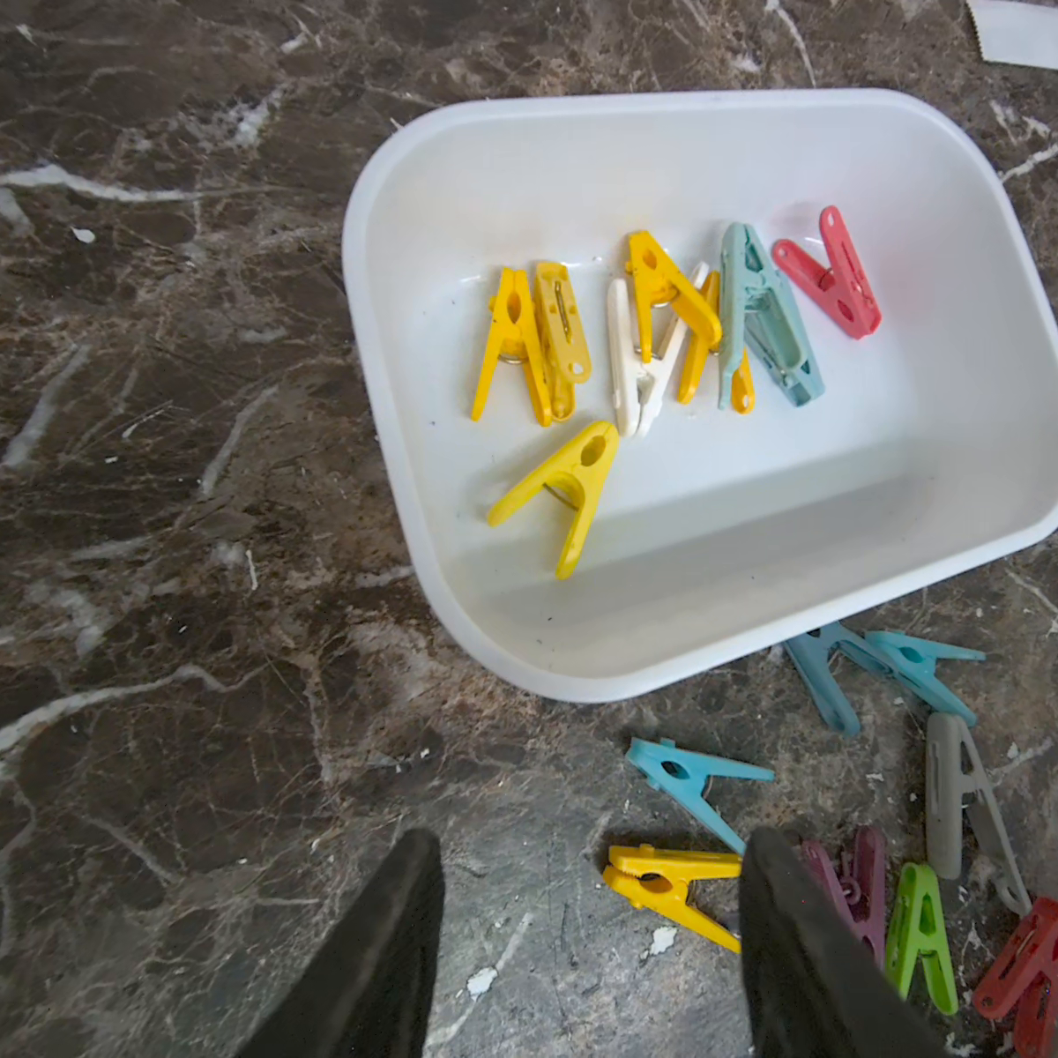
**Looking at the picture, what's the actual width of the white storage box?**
16.1 cm

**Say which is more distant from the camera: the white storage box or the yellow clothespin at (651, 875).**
the white storage box

